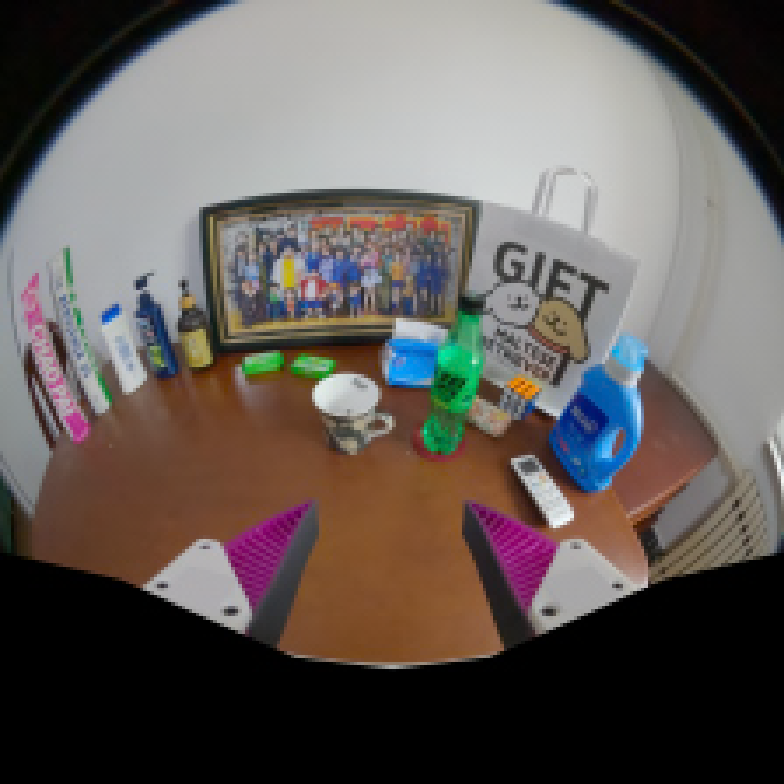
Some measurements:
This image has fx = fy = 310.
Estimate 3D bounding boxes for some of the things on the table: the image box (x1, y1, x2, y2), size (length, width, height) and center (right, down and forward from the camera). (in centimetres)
white remote control: [511, 455, 574, 528]; [13.2, 5.0, 2.2]; [22.4, 15.1, 40.4] cm
white patterned mug: [312, 374, 396, 455]; [11.7, 9.3, 9.3]; [-5.7, 3.9, 45.7] cm

